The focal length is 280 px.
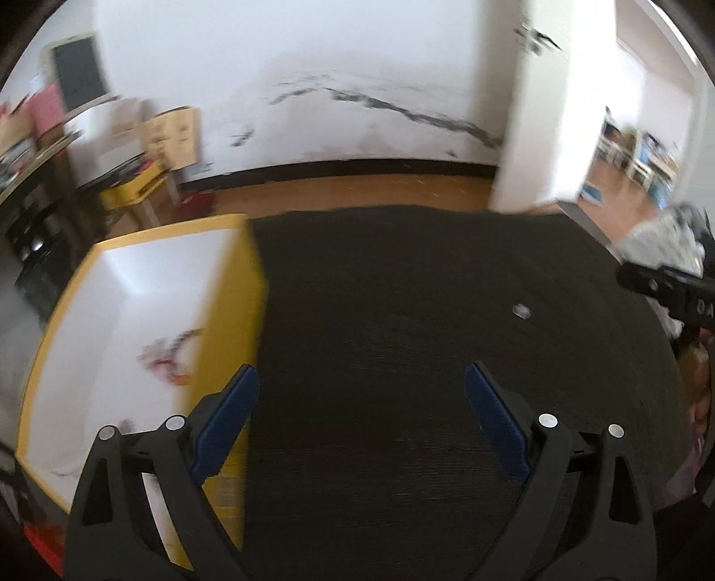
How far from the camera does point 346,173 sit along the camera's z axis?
152.1 centimetres

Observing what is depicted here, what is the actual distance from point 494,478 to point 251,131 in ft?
5.489

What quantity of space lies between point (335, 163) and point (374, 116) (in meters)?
0.359

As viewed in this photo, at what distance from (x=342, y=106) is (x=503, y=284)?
134.0cm

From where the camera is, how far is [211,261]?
28.5cm

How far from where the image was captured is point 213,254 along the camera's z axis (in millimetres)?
278

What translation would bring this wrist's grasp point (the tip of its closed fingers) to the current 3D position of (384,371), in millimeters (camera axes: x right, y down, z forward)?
(26, 47, 135)

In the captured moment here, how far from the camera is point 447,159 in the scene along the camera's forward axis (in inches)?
58.59

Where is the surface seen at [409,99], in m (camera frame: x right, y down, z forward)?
(0.278, -1.033, 1.211)

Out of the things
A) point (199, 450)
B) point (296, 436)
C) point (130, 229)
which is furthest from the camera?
point (130, 229)

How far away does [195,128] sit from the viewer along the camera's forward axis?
1.124 metres

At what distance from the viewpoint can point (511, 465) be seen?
0.062 meters

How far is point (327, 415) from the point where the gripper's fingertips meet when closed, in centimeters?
13.6

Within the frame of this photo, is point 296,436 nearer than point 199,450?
No

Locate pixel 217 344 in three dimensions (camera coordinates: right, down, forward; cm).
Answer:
(-11.4, 4.4, 19.8)

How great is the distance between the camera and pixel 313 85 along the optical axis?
3.680 ft

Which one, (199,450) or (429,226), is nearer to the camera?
(199,450)

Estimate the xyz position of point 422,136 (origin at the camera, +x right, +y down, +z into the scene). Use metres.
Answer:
(0.368, -0.883, 1.381)

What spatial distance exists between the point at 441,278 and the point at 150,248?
375mm

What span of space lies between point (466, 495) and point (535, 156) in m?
1.416

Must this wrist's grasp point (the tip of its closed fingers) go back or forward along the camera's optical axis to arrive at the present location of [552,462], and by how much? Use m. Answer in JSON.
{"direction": "back", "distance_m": 0.083}

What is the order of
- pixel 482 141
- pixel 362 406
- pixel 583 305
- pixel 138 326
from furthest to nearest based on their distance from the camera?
1. pixel 482 141
2. pixel 583 305
3. pixel 138 326
4. pixel 362 406

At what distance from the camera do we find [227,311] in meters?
0.226

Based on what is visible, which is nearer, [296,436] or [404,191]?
[296,436]

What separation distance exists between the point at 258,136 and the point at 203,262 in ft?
4.457

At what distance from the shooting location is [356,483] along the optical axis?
0.630ft

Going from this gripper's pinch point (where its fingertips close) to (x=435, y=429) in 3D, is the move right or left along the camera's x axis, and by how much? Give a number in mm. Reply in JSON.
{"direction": "right", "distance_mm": 71}
